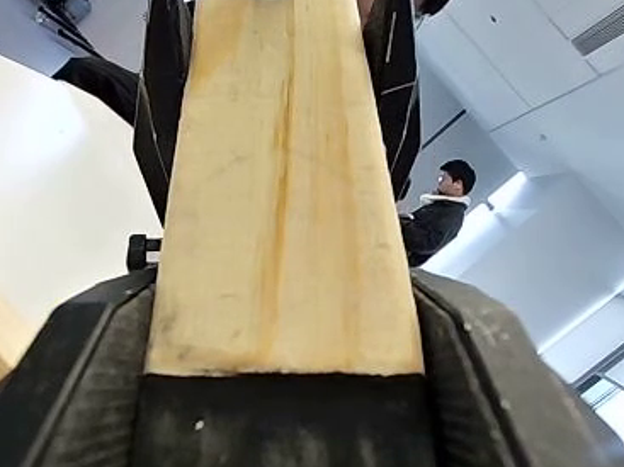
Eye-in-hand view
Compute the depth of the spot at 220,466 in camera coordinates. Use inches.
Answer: 2.7
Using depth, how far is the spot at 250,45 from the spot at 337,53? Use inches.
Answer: 0.7
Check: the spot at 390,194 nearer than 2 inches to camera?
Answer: no
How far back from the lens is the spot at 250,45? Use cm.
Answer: 11.3
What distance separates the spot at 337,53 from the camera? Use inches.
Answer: 4.4
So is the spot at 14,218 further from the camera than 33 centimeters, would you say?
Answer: yes
